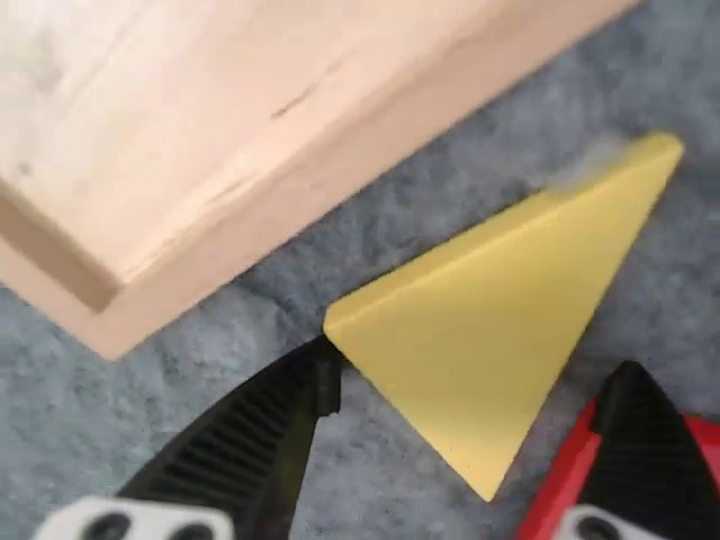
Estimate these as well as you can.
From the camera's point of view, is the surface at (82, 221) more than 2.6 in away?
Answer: yes
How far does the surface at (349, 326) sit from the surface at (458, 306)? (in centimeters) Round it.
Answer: 2 cm
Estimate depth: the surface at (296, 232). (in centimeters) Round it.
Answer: 9 cm, roughly.
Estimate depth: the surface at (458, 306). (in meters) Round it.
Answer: 0.10 m.
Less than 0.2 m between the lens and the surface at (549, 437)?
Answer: yes
